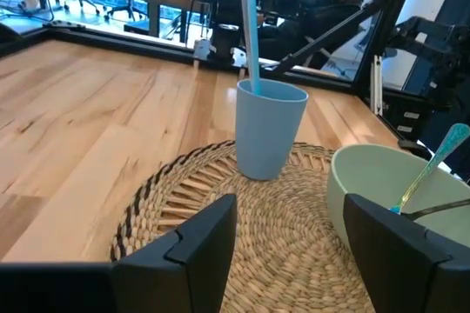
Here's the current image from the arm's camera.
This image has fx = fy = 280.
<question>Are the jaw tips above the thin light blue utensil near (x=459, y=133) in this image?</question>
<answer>no</answer>
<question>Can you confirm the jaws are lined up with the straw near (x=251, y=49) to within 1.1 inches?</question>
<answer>no</answer>
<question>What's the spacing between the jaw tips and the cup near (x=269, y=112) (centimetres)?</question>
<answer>18.4 centimetres</answer>
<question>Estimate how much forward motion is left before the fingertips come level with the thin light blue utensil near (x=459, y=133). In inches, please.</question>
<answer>8.3 inches</answer>
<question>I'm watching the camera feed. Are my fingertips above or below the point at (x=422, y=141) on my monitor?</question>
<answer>below</answer>
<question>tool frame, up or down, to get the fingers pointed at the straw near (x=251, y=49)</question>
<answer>up</answer>
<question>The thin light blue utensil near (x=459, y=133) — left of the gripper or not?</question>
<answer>no</answer>
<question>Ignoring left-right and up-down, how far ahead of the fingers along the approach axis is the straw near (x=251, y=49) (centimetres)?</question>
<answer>17.9 centimetres</answer>
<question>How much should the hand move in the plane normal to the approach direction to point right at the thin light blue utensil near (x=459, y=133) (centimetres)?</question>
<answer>right by 20.7 centimetres; down by 2.5 centimetres</answer>
